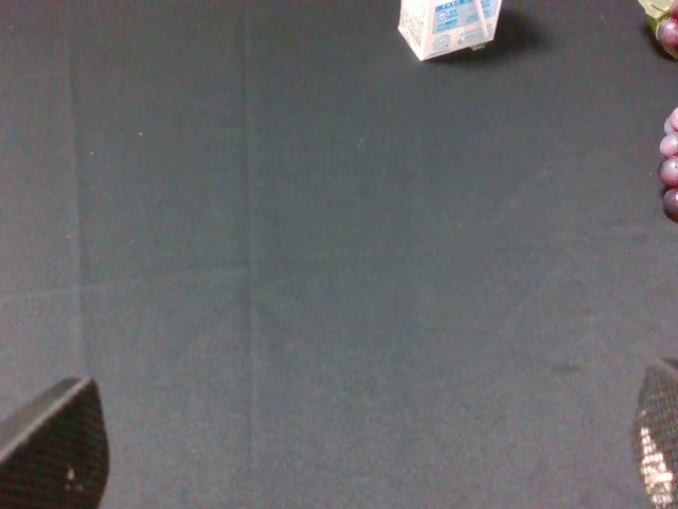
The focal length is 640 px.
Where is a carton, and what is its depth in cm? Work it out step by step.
Location: (448, 27)
Edge pixels: (398, 30), (495, 30)
Apparent size = 495 - 398 = 97 px
Physical size ≈ 7.3 cm
Depth = focal length × physical size / apparent size = 640 × 7.3 / 97 = 48.2 cm
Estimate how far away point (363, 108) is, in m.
0.48
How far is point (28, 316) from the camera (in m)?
0.39
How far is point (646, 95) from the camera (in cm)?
48.0
